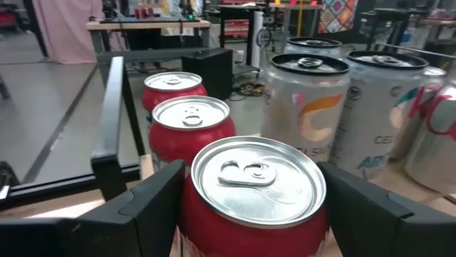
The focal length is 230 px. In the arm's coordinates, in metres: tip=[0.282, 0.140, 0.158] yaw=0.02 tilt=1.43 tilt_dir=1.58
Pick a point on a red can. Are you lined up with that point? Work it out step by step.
Red can: at (253, 193)
Going straight down, the gripper lands at: (251, 170)
Error right in the picture ~ -0.002 m
Error up in the picture ~ -0.023 m
Picture right, in the arm's axes = (cos(yaw), sin(yaw)) = (cos(0.02), sin(0.02)) = (1.000, 0.020)
Picture up, in the arm's axes = (-sin(yaw), cos(yaw)) = (-0.020, 1.000)
Move = error right * picture right + error up * picture up = -0.002 * (1.000, 0.020) + (-0.023) * (-0.020, 1.000) = (-0.002, -0.023) m
Target = tip + move = (0.282, 0.140) + (-0.002, -0.023) = (0.280, 0.117) m
Distance to move = sqrt((-0.002)**2 + (-0.023)**2) = 0.023 m
Lined up (within 0.02 m)? 0.023 >= 0.02, so no
